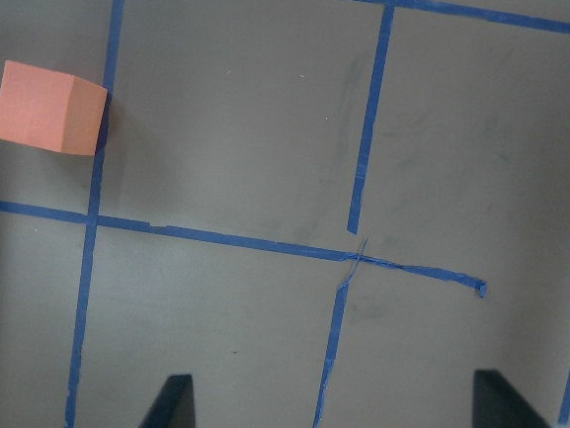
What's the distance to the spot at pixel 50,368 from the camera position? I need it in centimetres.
45.3
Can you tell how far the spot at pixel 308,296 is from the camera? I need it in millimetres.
438
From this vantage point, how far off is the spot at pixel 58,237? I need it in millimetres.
440
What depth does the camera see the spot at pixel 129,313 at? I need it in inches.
17.5
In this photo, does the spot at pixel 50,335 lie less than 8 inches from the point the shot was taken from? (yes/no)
no
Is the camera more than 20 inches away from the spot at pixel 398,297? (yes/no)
no
